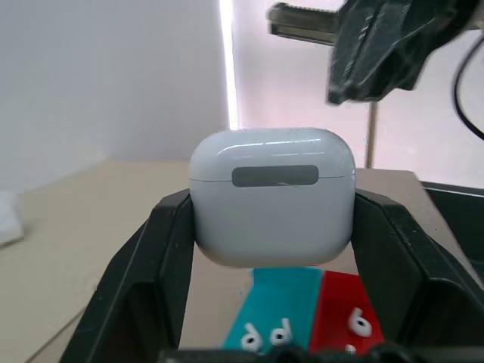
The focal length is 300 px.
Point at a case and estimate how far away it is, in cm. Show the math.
Pixel: (273, 198)
Opposite edges: (191, 199), (354, 196)
Span in pixels = √((354 − 191)² + (199 − 196)²) = 163 px
True span ≈ 4.8 cm
Depth = focal length × true span / span in pixels = 300 × 4.8 / 163 = 8.8 cm
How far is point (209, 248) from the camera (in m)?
0.092
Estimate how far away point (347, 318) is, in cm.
26.2
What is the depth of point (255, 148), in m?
0.084
